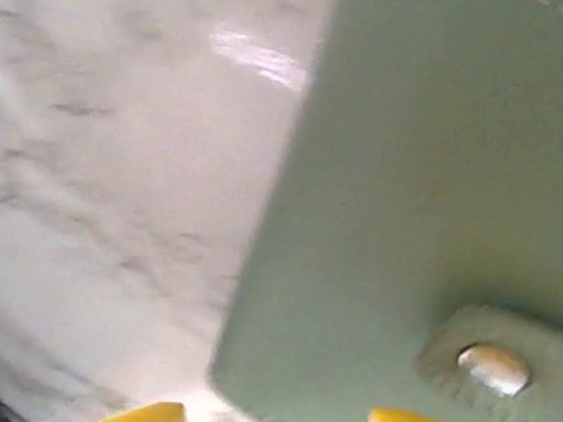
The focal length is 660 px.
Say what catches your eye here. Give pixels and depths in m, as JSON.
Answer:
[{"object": "card holder", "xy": [523, 165], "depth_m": 0.084}]

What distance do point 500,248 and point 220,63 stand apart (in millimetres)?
61

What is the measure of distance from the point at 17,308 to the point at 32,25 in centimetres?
9.5

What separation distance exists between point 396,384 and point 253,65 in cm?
6.1

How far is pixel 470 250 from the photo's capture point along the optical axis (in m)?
0.093

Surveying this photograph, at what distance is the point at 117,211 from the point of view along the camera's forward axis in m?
0.154

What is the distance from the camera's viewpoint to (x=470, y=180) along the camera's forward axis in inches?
3.48

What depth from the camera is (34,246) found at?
0.583 feet

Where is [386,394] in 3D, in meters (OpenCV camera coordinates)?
(0.018, 0.032, 0.115)

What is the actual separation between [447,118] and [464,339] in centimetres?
3.3

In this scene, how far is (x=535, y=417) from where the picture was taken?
0.098 m

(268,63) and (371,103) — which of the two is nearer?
(371,103)

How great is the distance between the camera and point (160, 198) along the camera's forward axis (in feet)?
0.477

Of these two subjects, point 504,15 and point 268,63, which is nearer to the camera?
point 504,15

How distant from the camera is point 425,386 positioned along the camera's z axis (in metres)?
0.107

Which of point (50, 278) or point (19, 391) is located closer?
point (50, 278)

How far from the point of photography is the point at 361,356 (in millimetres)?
114

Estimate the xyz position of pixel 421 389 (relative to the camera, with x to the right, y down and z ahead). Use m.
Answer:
(0.023, 0.029, 0.109)
